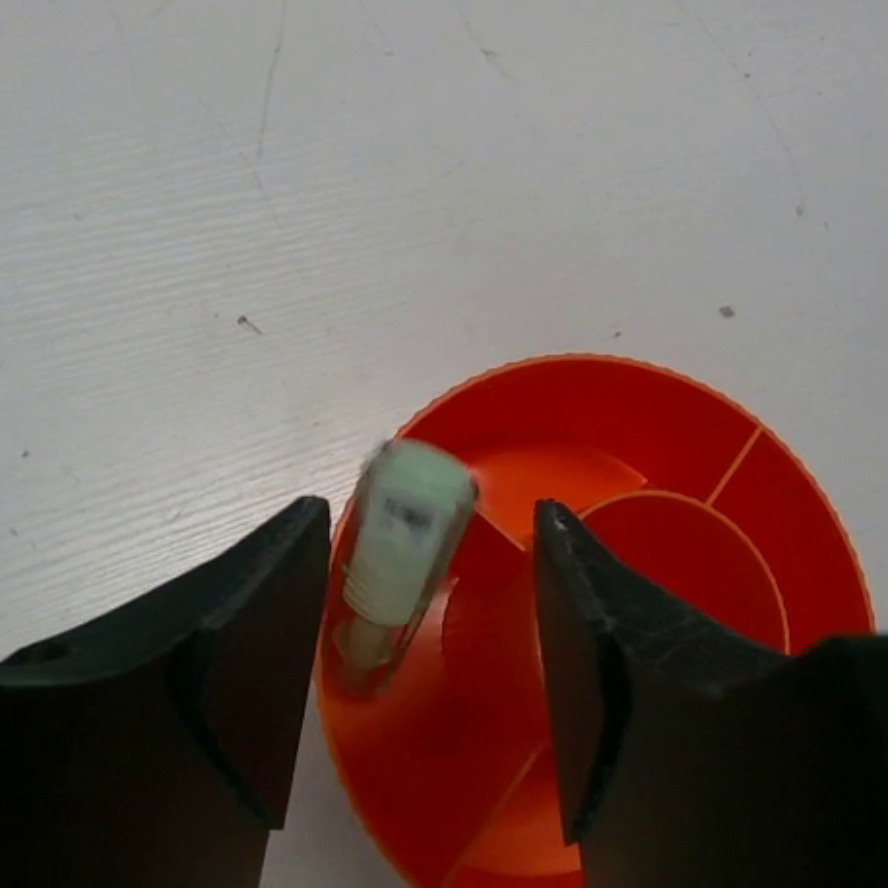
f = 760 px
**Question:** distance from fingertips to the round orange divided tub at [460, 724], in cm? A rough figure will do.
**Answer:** 12

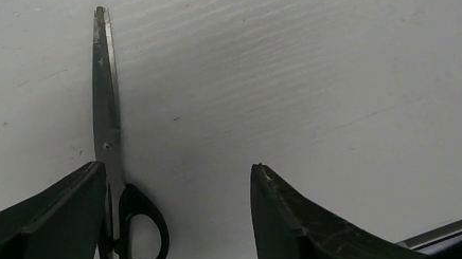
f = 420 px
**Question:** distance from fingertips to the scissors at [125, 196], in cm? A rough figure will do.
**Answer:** 9

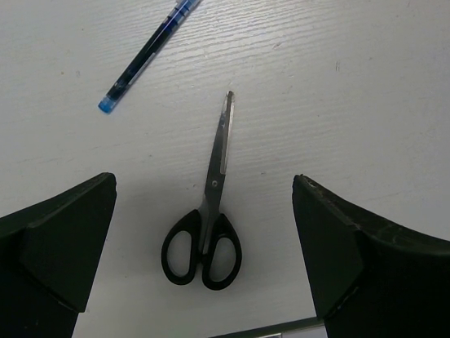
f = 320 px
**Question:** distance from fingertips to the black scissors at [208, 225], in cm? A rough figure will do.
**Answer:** 11

